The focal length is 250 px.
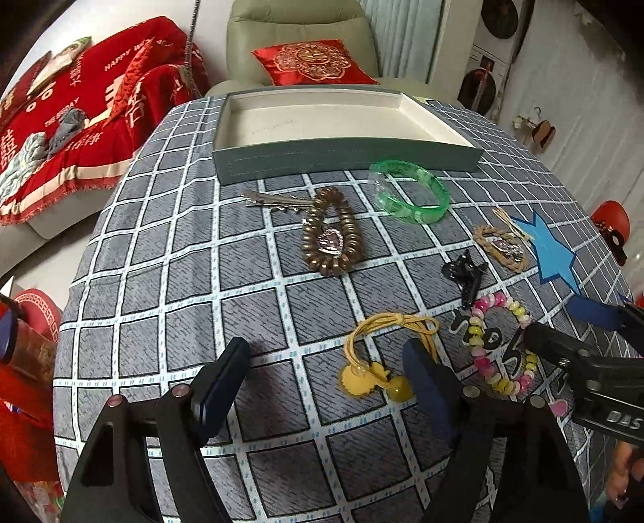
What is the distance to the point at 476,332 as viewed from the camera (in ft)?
0.42

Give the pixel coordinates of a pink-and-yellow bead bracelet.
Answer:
(501, 345)

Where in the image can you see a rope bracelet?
(501, 248)

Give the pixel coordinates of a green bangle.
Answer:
[409,191]

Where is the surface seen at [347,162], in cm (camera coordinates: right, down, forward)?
(2.0, -10.1, 20.6)

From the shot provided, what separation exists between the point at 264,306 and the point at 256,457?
0.08 m

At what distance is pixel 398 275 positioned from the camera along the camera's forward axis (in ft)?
0.50

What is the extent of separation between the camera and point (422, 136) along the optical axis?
28.3 cm

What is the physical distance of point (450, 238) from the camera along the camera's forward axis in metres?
0.18

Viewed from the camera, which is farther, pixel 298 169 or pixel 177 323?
pixel 298 169

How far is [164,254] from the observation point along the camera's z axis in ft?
0.50

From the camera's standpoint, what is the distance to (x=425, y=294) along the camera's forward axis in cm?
14.7

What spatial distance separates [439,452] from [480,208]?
216 mm

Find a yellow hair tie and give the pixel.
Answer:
(382,357)

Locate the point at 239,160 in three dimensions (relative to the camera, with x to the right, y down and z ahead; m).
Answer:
(-0.069, -0.092, 0.177)

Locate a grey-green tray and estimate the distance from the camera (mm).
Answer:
(345,155), 198 mm

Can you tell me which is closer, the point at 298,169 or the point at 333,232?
the point at 333,232

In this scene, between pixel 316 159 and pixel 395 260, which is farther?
pixel 316 159

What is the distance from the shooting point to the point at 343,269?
0.15 meters

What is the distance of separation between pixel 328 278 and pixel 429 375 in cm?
8.5

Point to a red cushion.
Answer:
(314, 60)

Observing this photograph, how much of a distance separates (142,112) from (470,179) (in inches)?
36.75

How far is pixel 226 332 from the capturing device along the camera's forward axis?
4.95 inches
